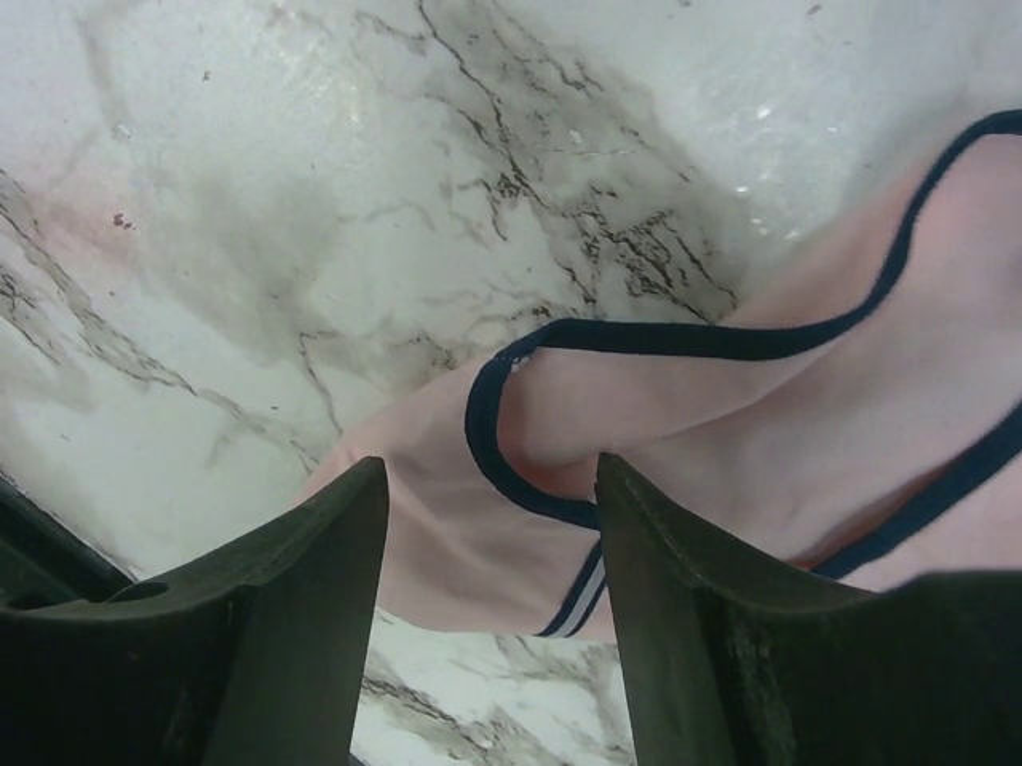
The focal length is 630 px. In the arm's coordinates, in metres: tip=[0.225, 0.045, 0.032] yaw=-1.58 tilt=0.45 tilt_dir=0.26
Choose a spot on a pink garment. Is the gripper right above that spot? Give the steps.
Pink garment: at (839, 423)
Going straight down, the gripper lands at: (494, 451)
Error right in the image: about 0.081 m
Error up in the image: about 0.010 m
Image right, in the arm's axes = (cos(yaw), sin(yaw)) = (cos(-1.58), sin(-1.58)) = (-0.009, -1.000)
Image up, in the arm's axes = (-sin(yaw), cos(yaw)) = (1.000, -0.009)
Move = error right * image right + error up * image up = 0.081 * (-0.009, -1.000) + 0.010 * (1.000, -0.009) = (0.009, -0.081) m
Goal = tip + move = (0.225, 0.045) + (0.009, -0.081) = (0.234, -0.036) m
Length of the move = sqrt(0.009^2 + (-0.081)^2) = 0.081 m
Lined up (within 0.02 m)? 0.081 >= 0.02, so no
